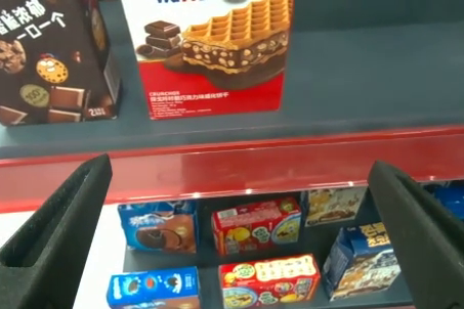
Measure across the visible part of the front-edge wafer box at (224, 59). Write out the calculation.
Actual size ≈ 8.4 cm
Edge pixels: (137, 59), (285, 59)
Size in the image = 285 − 137 = 148 px
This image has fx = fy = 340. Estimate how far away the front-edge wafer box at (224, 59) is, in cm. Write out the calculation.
Depth = focal length × actual size ÷ size in the image = 340 × 8.4 ÷ 148 = 19.3 cm
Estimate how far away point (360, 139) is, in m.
0.202
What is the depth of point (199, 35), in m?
0.177
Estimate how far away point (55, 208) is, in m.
0.096
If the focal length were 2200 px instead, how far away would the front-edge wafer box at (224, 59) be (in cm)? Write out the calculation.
Depth = focal length × actual size ÷ size in the image = 2200 × 8.4 ÷ 148 = 124.9 cm
